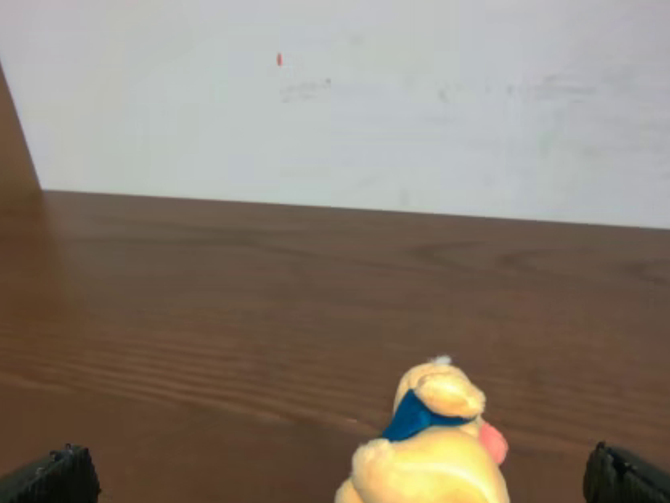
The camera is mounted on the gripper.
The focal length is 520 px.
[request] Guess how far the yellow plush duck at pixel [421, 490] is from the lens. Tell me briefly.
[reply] Approximately 222 mm.
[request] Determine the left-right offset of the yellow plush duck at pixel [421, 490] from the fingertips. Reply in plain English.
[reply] 38 mm to the right to line up with the yellow plush duck at pixel [421, 490].
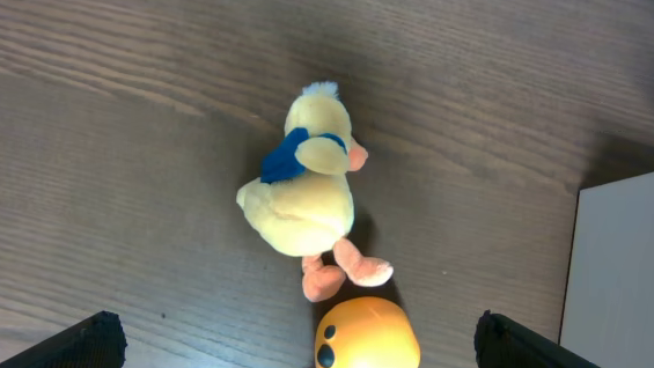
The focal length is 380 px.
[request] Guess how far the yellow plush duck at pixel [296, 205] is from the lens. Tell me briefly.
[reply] Approximately 229 mm.
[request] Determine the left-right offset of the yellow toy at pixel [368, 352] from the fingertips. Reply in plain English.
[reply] 43 mm to the right to line up with the yellow toy at pixel [368, 352].
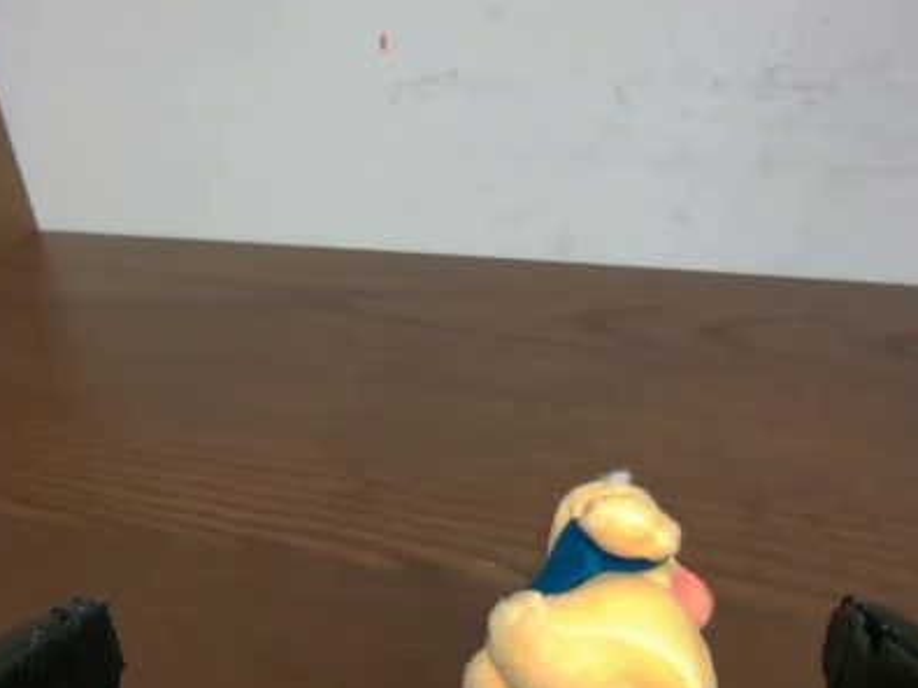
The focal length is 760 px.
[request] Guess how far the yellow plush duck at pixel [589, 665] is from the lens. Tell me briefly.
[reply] Approximately 223 mm.
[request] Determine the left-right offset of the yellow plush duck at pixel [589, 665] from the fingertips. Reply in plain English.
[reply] 38 mm to the right to line up with the yellow plush duck at pixel [589, 665].
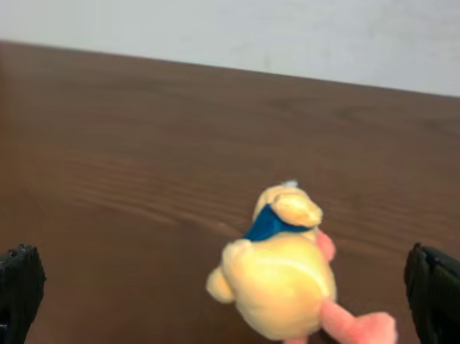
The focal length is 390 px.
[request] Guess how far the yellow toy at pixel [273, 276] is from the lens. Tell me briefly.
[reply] Approximately 224 mm.
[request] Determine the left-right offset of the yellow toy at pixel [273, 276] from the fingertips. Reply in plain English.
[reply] 32 mm to the right to line up with the yellow toy at pixel [273, 276].
